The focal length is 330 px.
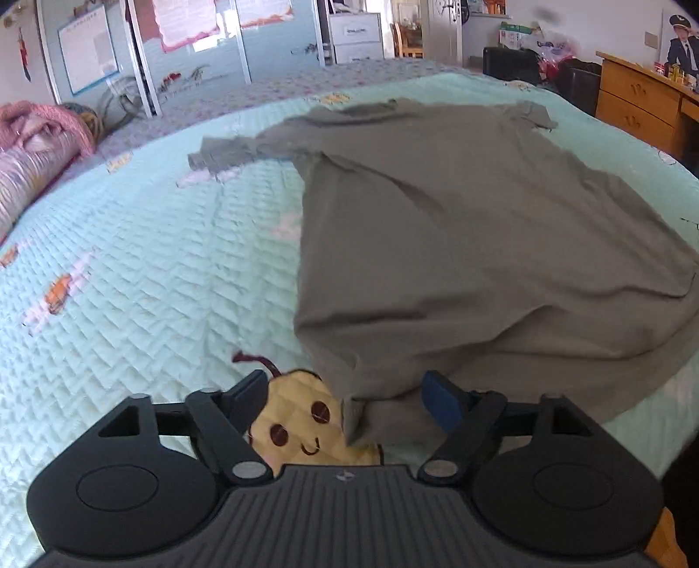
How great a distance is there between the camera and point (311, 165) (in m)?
0.371

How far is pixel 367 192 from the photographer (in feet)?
1.025

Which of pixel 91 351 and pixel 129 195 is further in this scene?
pixel 129 195

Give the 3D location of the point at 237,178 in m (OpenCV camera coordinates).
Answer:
(-0.145, -0.162, 0.409)

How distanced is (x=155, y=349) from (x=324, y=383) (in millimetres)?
138

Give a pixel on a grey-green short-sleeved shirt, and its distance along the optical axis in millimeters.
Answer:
[459, 227], 259 millimeters

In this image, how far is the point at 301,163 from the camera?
0.387 meters

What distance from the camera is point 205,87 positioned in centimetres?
177.6

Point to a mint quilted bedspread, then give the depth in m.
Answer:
[153,262], 0.298 m

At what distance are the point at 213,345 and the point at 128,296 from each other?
0.134 metres

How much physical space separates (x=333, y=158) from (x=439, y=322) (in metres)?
0.275

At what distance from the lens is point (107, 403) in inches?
7.20

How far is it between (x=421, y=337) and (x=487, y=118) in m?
0.481

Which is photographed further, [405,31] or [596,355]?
[405,31]

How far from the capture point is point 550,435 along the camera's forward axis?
0.209ft

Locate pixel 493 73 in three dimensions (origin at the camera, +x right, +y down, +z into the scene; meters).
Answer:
(0.831, -1.237, 1.345)

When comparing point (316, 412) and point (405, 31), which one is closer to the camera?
point (316, 412)

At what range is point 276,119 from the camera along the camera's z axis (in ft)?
1.985

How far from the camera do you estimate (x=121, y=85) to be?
1.509m

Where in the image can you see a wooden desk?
[642, 101]
